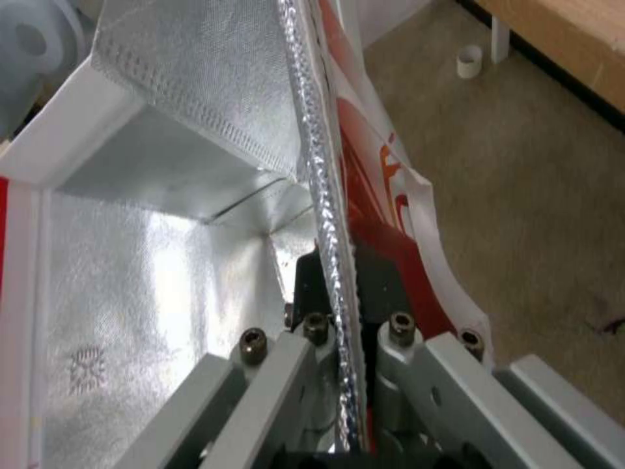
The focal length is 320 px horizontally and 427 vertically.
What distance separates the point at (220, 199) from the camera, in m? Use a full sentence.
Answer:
The depth of the point at (220, 199) is 0.26 m.
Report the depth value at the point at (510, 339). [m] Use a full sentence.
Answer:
The distance from the camera to the point at (510, 339) is 0.75 m.
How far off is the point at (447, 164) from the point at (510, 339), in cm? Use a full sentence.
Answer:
A straight line from the point at (510, 339) to the point at (447, 164) would be 46 cm long.
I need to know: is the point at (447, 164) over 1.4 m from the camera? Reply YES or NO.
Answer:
NO.
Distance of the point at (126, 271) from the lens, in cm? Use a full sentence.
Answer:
Looking through the camera, the point at (126, 271) is about 23 cm away.
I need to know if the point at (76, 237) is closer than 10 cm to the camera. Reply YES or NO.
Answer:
NO.
